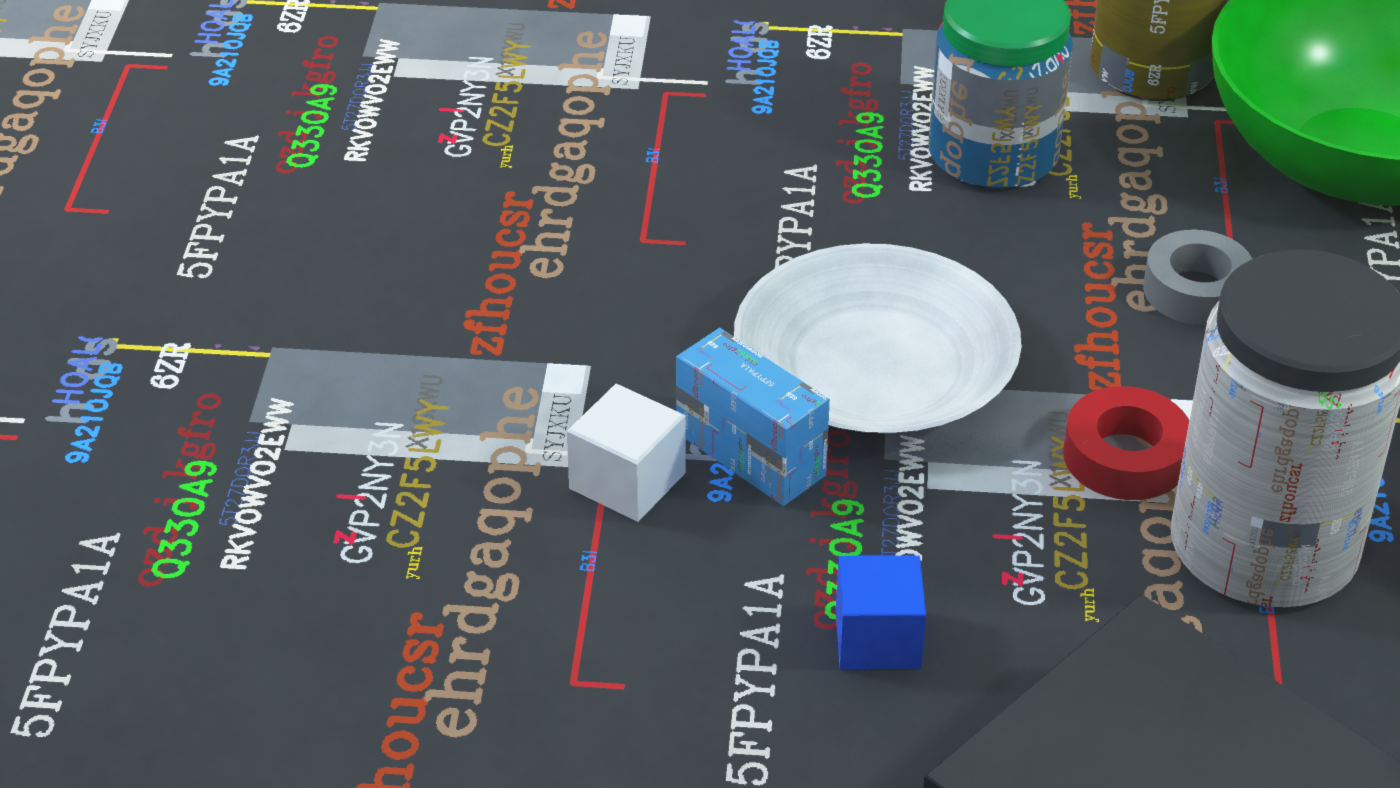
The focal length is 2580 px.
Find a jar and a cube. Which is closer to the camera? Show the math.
Jar: pixel (1000, 90), depth ≈ 136.6 cm
Cube: pixel (626, 452), depth ≈ 120.4 cm
Compare the depths: 120.4 < 136.6
Closer: cube
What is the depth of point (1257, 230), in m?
1.392
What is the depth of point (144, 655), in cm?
116.3
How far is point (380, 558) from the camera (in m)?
1.209
